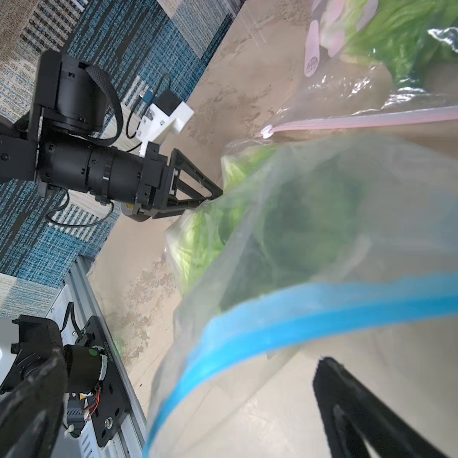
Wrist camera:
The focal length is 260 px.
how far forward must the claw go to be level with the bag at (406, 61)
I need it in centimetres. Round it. 20cm along the approach axis.
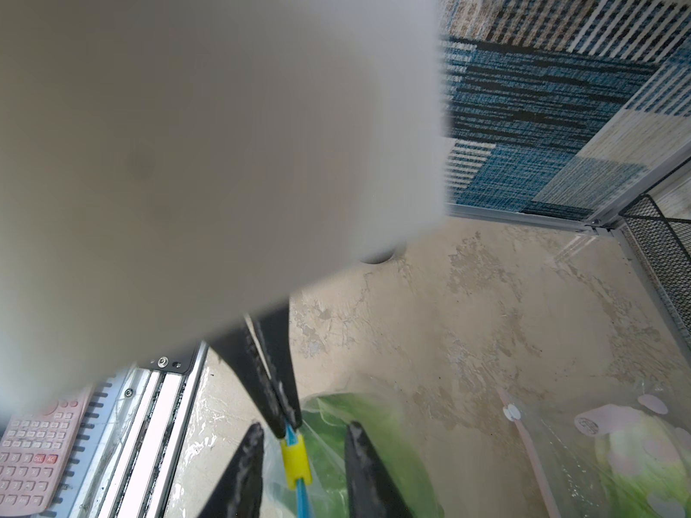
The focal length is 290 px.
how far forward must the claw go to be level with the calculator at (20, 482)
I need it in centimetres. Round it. 11cm along the approach axis.
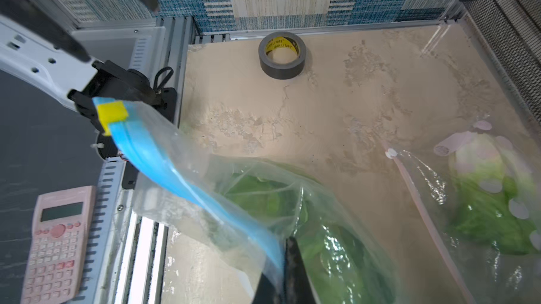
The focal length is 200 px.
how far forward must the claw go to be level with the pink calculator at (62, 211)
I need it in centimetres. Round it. 18cm along the approach axis.
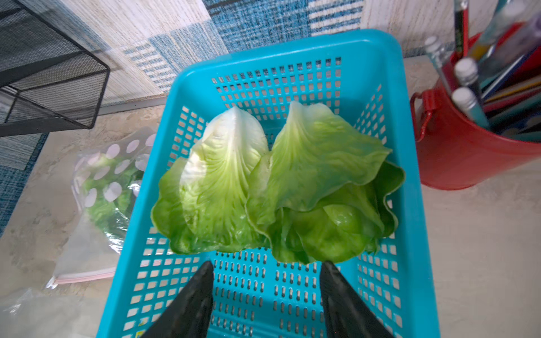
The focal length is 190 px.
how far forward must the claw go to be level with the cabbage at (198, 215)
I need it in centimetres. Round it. 9cm along the approach axis.
